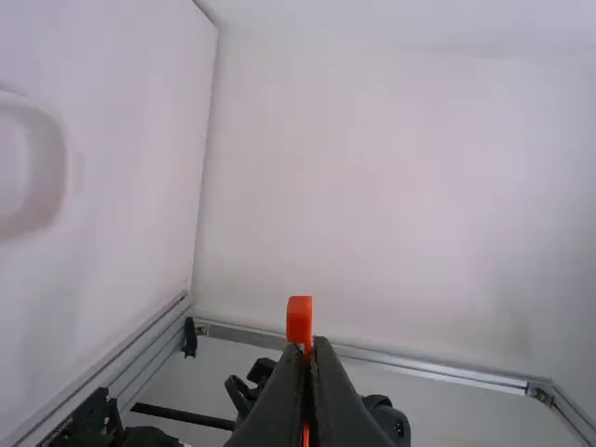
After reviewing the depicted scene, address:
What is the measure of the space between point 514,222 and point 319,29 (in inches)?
26.91

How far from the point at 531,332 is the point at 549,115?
569mm

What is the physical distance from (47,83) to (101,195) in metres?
0.179

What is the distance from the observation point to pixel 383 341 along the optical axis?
1.010m

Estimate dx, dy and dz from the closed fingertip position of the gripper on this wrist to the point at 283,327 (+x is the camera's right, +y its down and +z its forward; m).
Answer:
(-0.064, 0.247, 0.927)

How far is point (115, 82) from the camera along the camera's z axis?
53.6 cm

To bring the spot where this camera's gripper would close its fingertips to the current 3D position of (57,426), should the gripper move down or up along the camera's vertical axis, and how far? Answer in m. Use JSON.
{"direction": "down", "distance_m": 0.233}

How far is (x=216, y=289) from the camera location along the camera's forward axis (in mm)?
1016

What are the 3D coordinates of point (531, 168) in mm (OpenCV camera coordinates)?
(571, -150, 915)

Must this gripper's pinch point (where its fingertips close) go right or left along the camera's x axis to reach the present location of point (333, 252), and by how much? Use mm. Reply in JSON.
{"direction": "right", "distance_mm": 74}

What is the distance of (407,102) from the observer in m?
0.913

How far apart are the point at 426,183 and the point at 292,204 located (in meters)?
0.353

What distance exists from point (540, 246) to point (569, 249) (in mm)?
73

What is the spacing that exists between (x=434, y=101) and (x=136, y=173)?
713 mm

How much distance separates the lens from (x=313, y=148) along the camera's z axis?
37.26 inches

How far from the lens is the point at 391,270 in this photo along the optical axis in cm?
97.9

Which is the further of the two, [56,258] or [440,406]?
[440,406]

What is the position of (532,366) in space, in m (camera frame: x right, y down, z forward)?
(0.617, 0.380, 0.982)

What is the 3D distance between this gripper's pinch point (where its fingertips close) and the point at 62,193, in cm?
42.9

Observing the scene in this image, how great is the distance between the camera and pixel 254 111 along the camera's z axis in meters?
0.943

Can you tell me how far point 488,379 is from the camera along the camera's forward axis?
951mm

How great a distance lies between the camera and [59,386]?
0.523 meters

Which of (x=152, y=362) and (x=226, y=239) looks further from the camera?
(x=226, y=239)

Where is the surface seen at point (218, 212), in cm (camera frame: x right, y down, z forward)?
(-23.8, -3.9, 98.9)

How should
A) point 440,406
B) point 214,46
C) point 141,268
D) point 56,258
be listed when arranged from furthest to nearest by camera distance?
point 440,406
point 214,46
point 141,268
point 56,258

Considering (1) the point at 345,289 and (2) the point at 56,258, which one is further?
(1) the point at 345,289

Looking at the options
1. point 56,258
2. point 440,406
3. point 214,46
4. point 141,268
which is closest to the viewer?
point 56,258
